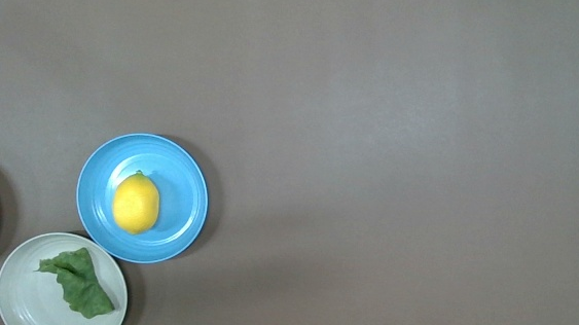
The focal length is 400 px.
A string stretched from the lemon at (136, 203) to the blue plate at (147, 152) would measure 9cm.
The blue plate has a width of 20cm.
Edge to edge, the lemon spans 7cm.
